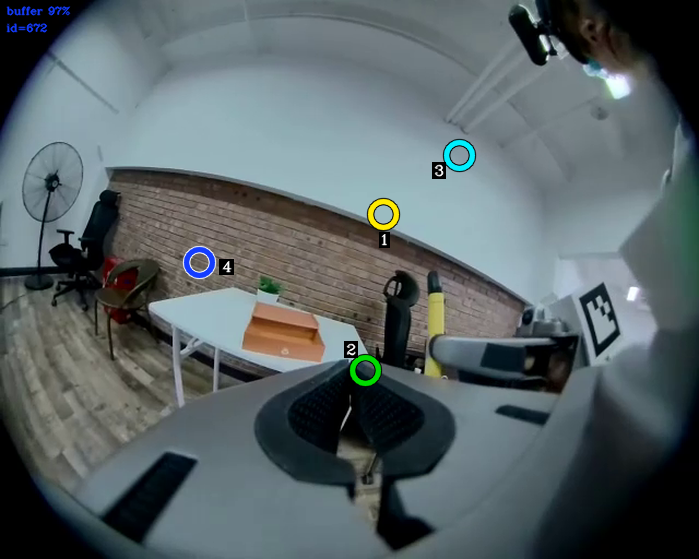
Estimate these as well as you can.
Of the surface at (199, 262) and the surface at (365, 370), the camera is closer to the surface at (365, 370).
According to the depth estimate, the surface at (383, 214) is one hundred five centimetres from the camera.
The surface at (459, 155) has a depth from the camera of one hundred fifteen centimetres.
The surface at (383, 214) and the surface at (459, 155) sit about one hundred six centimetres from each other.
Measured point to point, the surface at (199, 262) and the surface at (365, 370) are one hundred forty-six centimetres apart.
